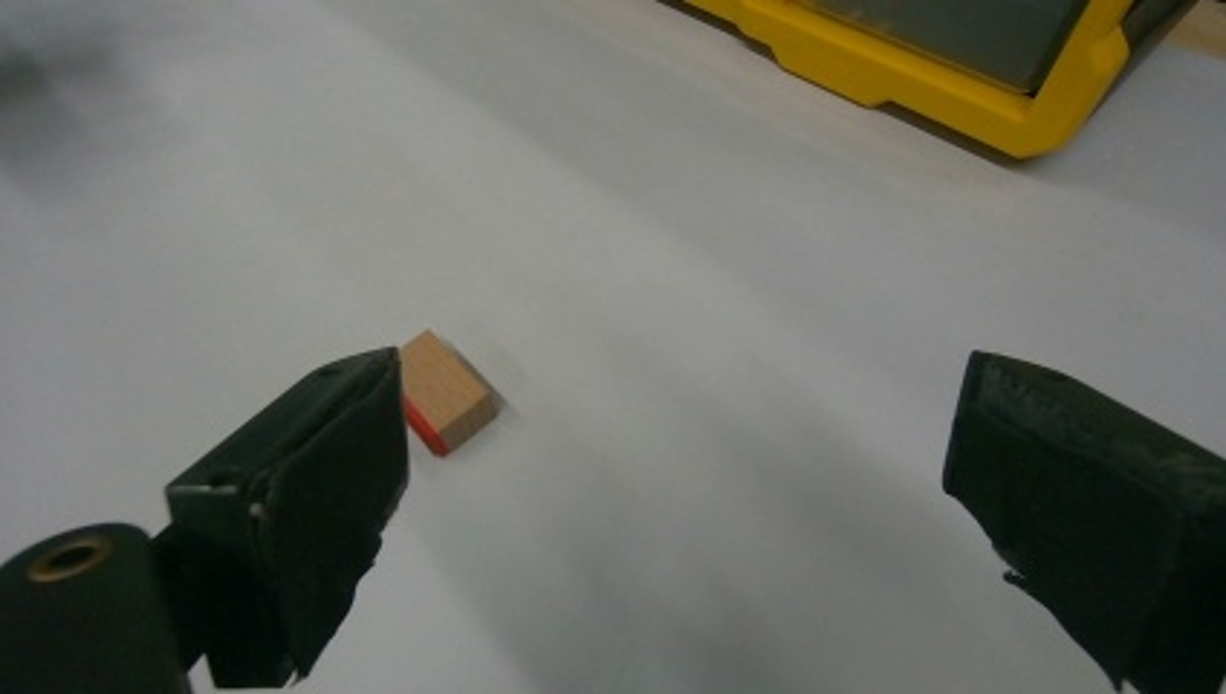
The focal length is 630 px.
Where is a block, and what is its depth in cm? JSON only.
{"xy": [446, 391], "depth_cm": 19.7}
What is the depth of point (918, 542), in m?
0.178
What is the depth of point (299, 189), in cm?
27.7
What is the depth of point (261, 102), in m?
0.315
